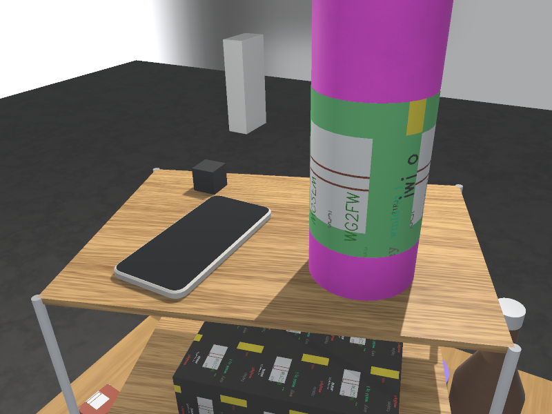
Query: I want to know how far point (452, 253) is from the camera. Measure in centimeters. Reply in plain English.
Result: Maybe 42.7 centimetres.
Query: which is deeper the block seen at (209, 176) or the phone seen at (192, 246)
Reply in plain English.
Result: The more distant is the block.
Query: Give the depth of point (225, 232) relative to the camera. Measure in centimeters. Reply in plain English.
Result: Roughly 45.1 centimetres from the viewpoint.
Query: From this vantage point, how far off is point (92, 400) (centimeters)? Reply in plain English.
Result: Around 73.6 centimetres.
